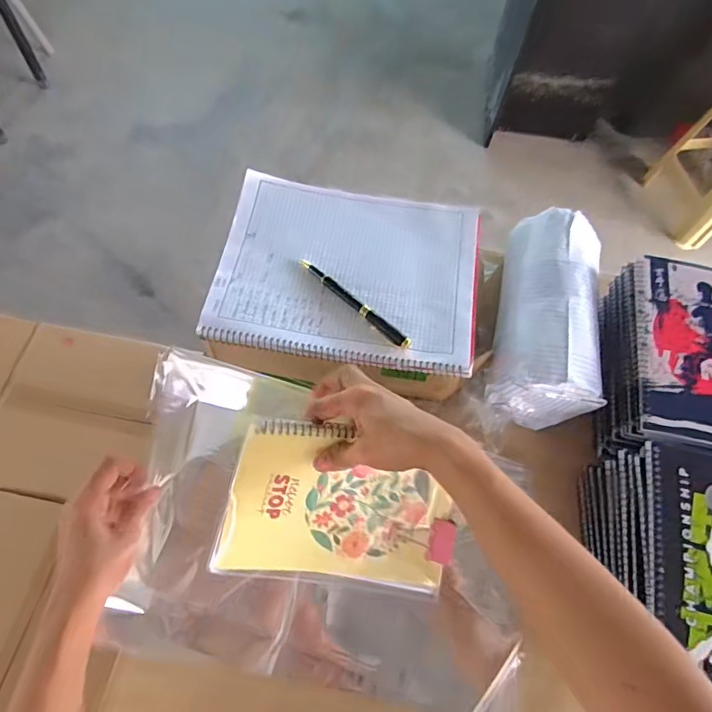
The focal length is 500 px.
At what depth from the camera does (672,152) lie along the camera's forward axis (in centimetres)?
203.2

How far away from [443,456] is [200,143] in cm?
240.9

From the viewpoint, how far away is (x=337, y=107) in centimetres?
258.6

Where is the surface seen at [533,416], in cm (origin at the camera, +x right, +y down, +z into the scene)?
(19.1, 6.5, 53.9)

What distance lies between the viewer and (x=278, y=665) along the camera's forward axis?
0.455 meters

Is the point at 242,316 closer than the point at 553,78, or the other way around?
the point at 242,316

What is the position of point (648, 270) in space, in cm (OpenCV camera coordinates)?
(31.2, -9.2, 53.4)

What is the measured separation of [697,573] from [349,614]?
30.1 centimetres

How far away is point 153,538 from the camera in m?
0.462

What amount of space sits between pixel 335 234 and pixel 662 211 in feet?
6.889

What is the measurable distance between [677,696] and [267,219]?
53.4cm

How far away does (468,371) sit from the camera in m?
0.498

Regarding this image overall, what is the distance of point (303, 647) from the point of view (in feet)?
1.531

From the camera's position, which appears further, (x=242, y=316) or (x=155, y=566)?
(x=242, y=316)

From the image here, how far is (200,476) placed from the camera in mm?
465

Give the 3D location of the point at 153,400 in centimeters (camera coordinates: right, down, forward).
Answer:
(-17.2, 3.8, 42.6)

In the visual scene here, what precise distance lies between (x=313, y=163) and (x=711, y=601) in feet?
7.282

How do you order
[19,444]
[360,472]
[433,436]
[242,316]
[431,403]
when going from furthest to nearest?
[19,444]
[431,403]
[242,316]
[360,472]
[433,436]

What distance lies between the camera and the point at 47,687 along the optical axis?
0.345m

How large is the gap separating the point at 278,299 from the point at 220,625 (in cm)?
32.1

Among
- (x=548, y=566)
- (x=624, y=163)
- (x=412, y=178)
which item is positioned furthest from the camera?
(x=624, y=163)

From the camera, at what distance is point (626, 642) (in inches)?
11.28
